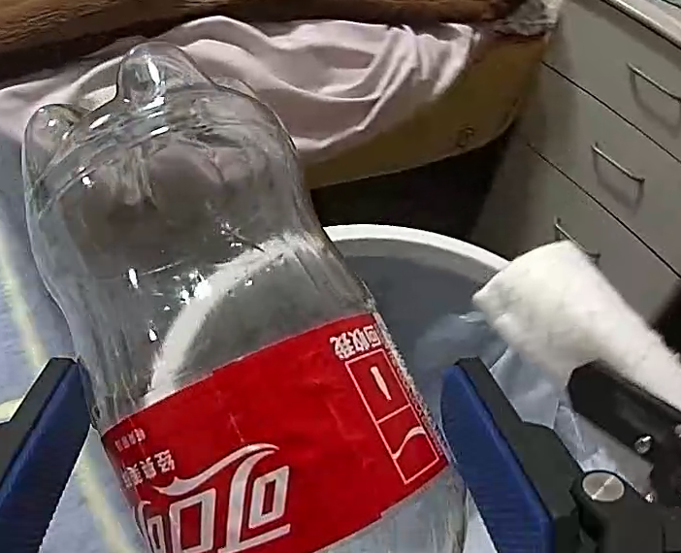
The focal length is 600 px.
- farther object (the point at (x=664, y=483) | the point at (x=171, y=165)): The point at (x=664, y=483).
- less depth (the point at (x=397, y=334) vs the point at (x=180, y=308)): The point at (x=180, y=308).
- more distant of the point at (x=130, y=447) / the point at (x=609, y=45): The point at (x=609, y=45).
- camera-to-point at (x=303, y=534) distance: 86 millimetres.
